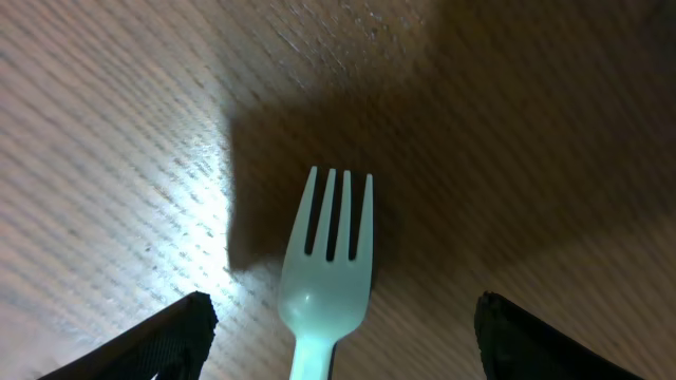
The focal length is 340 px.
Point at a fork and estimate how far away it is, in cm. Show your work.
Location: (324, 286)
Endpoints: (282, 270), (370, 281)
Size in the image = √((370 − 282)² + (281 − 270)²) = 89 px
Real size ≈ 2.5 cm
Depth = focal length × real size / size in the image = 340 × 2.5 / 89 = 9.6 cm
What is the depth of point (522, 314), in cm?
7.6
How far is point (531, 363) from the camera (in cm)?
6.7
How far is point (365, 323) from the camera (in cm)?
11.3
